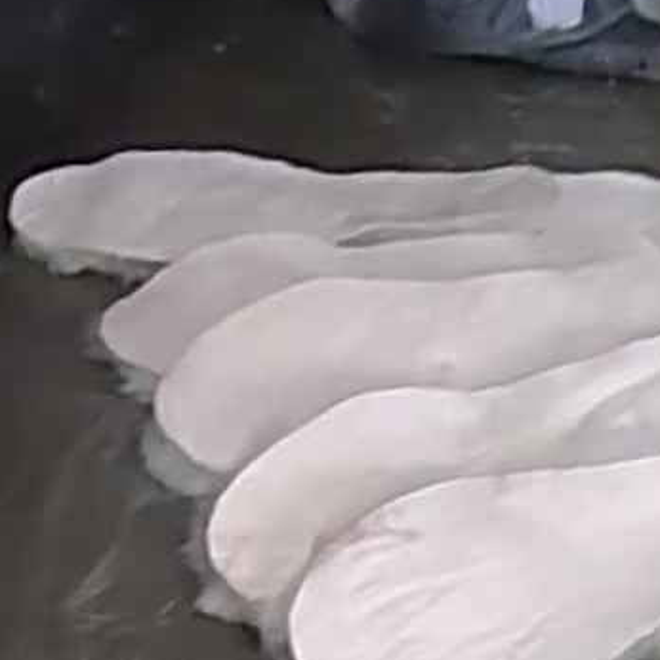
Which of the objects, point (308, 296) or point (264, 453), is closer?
point (264, 453)

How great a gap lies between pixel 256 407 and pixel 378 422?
0.164 ft

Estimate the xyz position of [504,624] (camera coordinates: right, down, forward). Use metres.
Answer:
(0.064, 0.107, 0.514)

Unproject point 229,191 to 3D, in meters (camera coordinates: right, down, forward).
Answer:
(-0.050, -0.069, 0.732)

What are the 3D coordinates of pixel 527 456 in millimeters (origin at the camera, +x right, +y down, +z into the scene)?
(82, 52, 589)

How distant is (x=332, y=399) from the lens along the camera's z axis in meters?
0.589

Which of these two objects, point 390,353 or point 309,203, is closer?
point 390,353

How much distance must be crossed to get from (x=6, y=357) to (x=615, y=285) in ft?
0.888

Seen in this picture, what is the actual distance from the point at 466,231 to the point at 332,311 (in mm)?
132

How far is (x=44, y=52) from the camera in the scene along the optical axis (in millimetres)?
835

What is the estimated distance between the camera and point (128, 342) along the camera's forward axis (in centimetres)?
64.0

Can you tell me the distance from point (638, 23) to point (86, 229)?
15.87 inches

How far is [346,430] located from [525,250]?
18.6 cm

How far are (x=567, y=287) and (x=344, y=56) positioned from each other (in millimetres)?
303

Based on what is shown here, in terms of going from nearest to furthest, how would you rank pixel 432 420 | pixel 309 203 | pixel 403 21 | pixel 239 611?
pixel 239 611 → pixel 432 420 → pixel 309 203 → pixel 403 21

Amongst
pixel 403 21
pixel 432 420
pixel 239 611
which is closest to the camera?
pixel 239 611

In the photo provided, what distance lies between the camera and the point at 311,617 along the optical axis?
1.647ft

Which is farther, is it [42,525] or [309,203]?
[309,203]

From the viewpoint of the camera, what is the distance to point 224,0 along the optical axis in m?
0.819

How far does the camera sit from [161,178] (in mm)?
734

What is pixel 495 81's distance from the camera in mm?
892

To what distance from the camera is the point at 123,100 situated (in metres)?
0.890

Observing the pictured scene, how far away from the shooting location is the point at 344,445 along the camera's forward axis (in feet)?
1.880
